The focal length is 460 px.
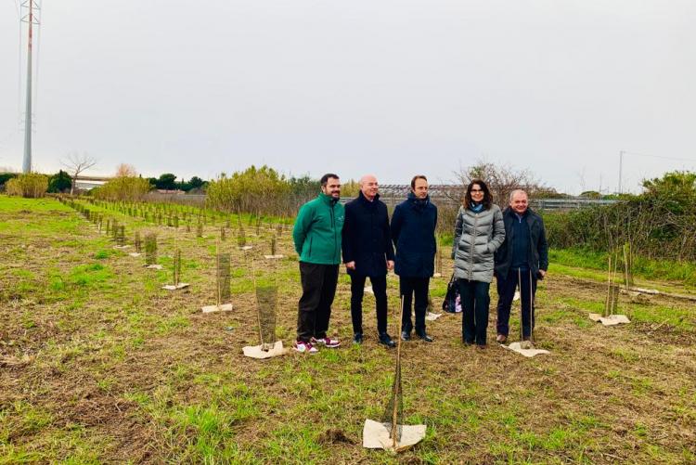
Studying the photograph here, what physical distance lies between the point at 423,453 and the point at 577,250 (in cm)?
1068

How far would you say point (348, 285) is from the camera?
7.50 meters

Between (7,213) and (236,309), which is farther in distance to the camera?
(7,213)

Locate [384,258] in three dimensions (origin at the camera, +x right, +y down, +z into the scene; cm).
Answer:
(33, 23, 414)

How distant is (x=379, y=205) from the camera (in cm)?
416

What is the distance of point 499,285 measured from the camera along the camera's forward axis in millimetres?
4523

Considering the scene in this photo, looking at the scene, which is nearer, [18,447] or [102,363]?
[18,447]

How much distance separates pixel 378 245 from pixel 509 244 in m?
1.27

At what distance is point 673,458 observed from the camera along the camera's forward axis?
2.54 metres

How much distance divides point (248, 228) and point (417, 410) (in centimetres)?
1459

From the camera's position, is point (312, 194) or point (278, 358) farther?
point (312, 194)

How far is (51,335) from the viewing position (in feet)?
14.0

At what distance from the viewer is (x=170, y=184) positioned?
153 feet

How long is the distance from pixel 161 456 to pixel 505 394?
7.54 ft

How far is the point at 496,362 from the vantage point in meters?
3.97

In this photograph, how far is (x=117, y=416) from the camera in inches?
112

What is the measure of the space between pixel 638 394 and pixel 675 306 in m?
3.94

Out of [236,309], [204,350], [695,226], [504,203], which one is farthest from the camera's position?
[504,203]

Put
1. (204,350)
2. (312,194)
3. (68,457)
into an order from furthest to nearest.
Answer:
(312,194), (204,350), (68,457)

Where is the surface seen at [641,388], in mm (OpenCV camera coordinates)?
(2241, 1189, 3494)

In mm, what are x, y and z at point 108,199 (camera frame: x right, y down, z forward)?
(-18102, -2521, 34562)

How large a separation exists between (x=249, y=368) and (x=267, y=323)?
480 mm

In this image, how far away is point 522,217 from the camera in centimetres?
437
